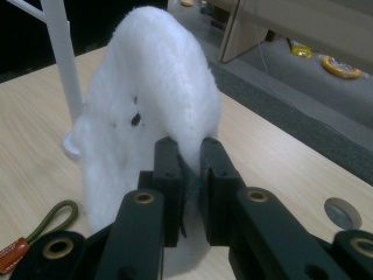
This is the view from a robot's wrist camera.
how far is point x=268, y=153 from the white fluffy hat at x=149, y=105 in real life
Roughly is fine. 34 centimeters
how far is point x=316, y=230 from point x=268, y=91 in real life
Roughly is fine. 159 centimeters
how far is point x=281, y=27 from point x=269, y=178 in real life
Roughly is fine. 144 centimeters
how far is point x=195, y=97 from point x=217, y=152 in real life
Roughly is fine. 2 centimeters
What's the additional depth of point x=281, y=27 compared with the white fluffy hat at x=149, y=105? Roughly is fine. 144 centimeters
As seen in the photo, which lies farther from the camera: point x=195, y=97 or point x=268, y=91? point x=268, y=91
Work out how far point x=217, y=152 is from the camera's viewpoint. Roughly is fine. 9 centimeters
